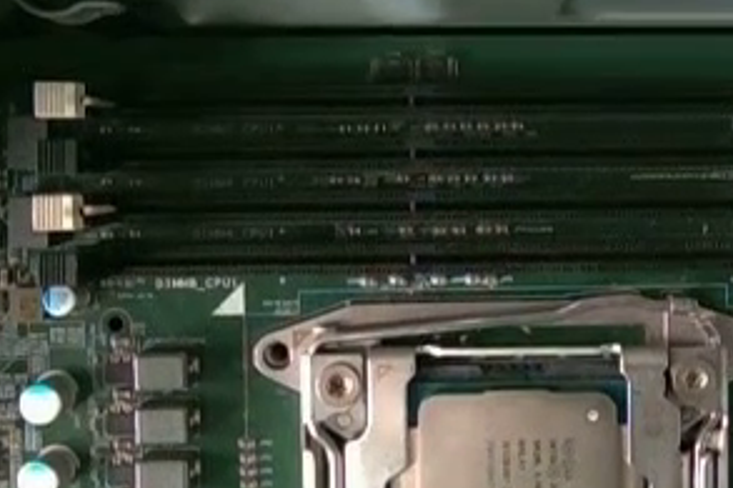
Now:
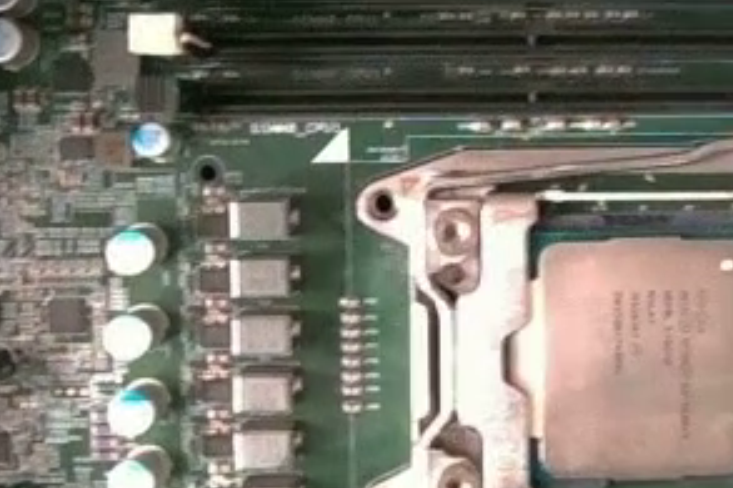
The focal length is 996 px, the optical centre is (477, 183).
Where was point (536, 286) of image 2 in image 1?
[416, 434]
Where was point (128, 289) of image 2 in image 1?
[40, 434]
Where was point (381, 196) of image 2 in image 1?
[275, 346]
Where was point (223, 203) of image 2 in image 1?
[129, 354]
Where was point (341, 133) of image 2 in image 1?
[238, 288]
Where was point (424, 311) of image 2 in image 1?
[313, 455]
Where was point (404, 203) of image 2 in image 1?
[295, 354]
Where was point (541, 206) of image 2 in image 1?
[421, 360]
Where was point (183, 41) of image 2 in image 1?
[84, 214]
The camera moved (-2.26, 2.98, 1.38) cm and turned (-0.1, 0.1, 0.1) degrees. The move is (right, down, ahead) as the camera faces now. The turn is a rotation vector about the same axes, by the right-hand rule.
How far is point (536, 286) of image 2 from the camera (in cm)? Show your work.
Same point in image 1: (416, 434)
Lens distortion: small
Corrected for the turn = (416, 434) rotated by (0.1, -0.1, -0.1) degrees = (415, 432)
Parallax in y = 432 - 286 = 146 px
Pixels from centre = 432 - 183 = 249 px
Depth = (focal length · move down - pixels from centre · move ahead) / parallax = (996 · 2.98 - 249 · 1.38) / 146 = (2968.08 - 343.62) / 146 = 2624.46 / 146 = 18.0 cm
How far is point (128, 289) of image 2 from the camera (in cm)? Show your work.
Same point in image 1: (40, 434)
Lens distortion: small
Corrected for the turn = (40, 434) rotated by (0.1, -0.1, -0.1) degrees = (39, 433)
Parallax in y = 433 - 289 = 144 px
Pixels from centre = 433 - 183 = 250 px
Depth = (focal length · move down - pixels from centre · move ahead) / parallax = (996 · 2.98 - 250 · 1.38) / 144 = (2968.08 - 345) / 144 = 2623.08 / 144 = 18.2 cm
